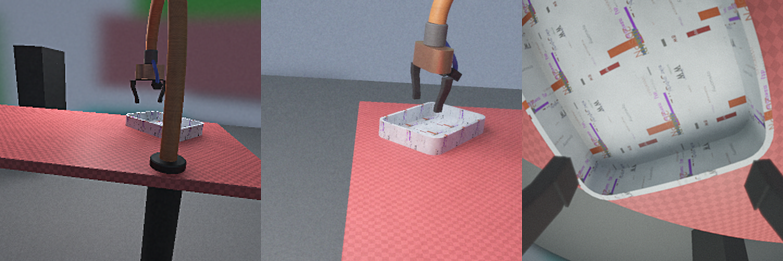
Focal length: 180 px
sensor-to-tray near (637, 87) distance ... 16.9 centimeters
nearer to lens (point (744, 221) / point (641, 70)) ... point (641, 70)
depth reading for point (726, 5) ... 10.4 centimeters
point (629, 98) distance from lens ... 17.5 centimeters
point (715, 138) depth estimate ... 18.7 centimeters
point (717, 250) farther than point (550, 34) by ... 115.5 centimeters
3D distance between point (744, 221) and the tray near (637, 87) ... 28.1 centimeters
